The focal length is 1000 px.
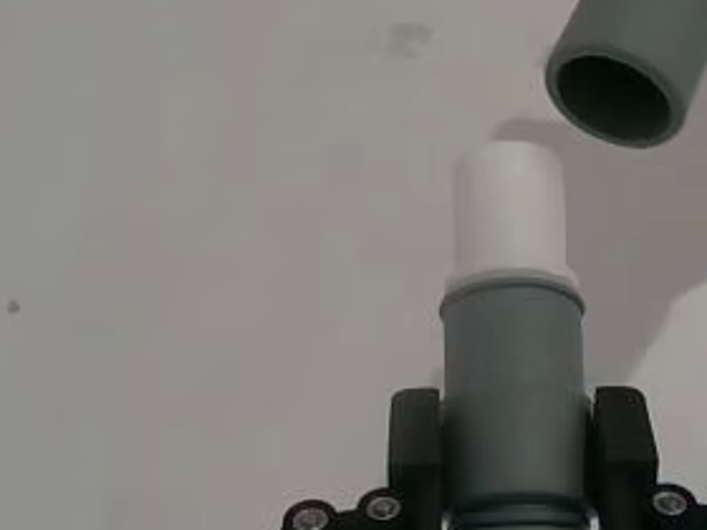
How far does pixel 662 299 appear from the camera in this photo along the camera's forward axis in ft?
1.066

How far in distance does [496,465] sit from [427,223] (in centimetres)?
22.3

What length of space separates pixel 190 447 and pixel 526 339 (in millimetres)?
209

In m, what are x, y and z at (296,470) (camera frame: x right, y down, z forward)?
(-0.018, 0.067, 0.325)

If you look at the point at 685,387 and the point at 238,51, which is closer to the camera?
the point at 685,387

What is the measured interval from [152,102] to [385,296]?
0.464 ft

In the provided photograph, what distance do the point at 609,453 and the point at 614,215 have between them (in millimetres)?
216

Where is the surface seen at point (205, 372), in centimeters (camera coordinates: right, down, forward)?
(-5.0, 3.7, 35.1)

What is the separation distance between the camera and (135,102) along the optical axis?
42.6 centimetres

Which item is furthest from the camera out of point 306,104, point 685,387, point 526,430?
point 306,104

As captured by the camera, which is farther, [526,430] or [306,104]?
[306,104]

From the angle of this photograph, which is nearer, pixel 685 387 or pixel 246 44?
pixel 685 387

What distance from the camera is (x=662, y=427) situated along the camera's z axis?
0.989ft

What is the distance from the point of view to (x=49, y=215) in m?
0.405

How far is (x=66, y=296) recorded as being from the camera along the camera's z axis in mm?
383

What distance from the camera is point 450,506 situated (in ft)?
0.487

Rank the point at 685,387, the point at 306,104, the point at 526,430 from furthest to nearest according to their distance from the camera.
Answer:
1. the point at 306,104
2. the point at 685,387
3. the point at 526,430

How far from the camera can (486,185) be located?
6.47 inches

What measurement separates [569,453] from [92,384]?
248 mm

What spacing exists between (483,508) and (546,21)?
293 millimetres

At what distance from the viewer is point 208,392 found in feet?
1.141

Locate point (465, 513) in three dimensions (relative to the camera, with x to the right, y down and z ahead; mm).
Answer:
(17, 37, 147)

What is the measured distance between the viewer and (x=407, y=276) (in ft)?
1.155
